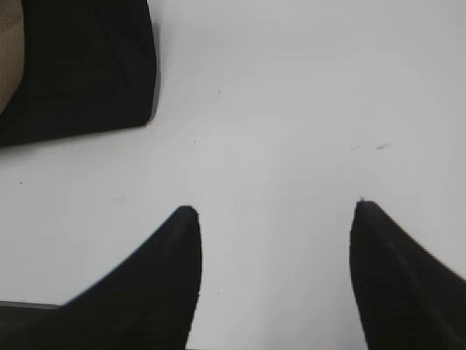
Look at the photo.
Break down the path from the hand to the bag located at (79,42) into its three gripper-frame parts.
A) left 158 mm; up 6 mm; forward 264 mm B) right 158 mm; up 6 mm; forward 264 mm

A

